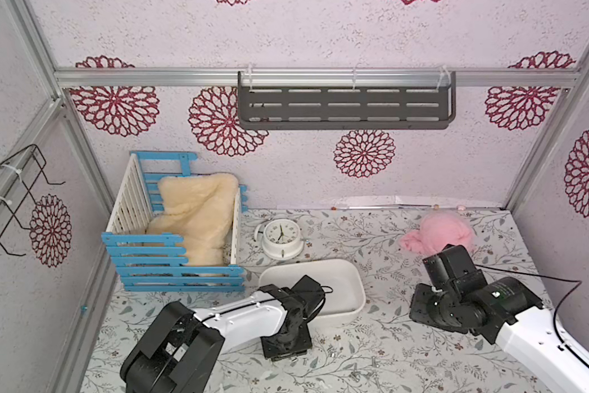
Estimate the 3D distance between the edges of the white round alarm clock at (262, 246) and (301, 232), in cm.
11.2
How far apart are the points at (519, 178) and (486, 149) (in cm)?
14.2
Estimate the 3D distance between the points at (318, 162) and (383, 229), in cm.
26.5
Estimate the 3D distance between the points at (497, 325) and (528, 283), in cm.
64.2
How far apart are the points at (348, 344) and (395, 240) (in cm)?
35.3
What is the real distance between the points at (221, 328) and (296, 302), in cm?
19.8
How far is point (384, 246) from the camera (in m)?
1.159
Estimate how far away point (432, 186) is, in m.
1.247
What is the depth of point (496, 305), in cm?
53.5
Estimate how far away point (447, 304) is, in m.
0.637
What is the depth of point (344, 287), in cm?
105.3
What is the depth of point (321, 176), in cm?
120.9
